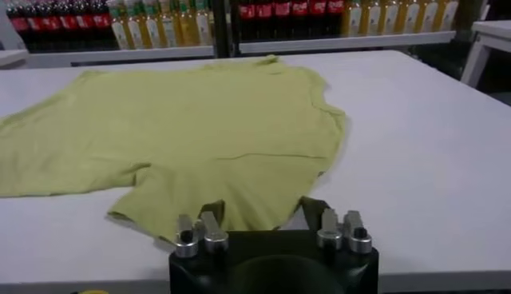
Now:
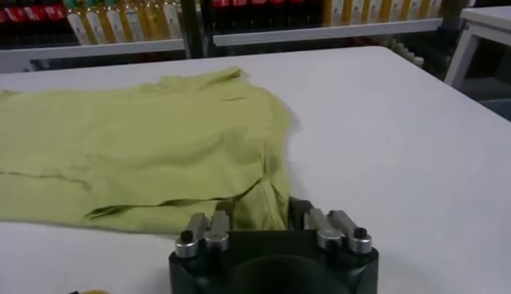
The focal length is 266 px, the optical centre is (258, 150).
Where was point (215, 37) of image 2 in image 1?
[241, 44]
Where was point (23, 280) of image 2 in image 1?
[125, 193]
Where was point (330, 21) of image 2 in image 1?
[347, 32]
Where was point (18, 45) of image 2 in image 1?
[67, 50]
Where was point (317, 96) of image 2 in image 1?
[338, 87]
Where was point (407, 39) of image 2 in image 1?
[421, 51]
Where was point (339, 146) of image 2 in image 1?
[358, 121]
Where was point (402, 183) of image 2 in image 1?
[410, 145]
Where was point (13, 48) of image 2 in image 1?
[63, 52]
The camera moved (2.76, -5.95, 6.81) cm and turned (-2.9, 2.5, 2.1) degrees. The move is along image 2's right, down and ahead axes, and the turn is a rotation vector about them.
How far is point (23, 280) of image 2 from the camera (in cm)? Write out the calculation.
Same point in image 1: (125, 193)
Lens distortion: small
With the camera's turn undone = (125, 193) rotated by (2.9, -2.5, -2.1) degrees = (113, 185)
Disparity in y = 185 − 280 = -95 px
Pixels from centre = 185 − 150 = 35 px
Depth = (focal length × move down − pixels from centre × move ahead) / disparity = (266 × (-5.95) − 35 × 6.81) / (-95) = (-1582.7 − 238.35) / (-95) = -1821.05 / (-95) = 19.2 cm
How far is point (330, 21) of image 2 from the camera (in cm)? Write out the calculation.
Same point in image 1: (347, 32)
Lens distortion: small
With the camera's turn undone = (347, 32) rotated by (2.9, -2.5, -2.1) degrees = (332, 14)
Disparity in y = 14 − 21 = -7 px, too small to triangulate
Depth by eye ≈ 100.4 cm
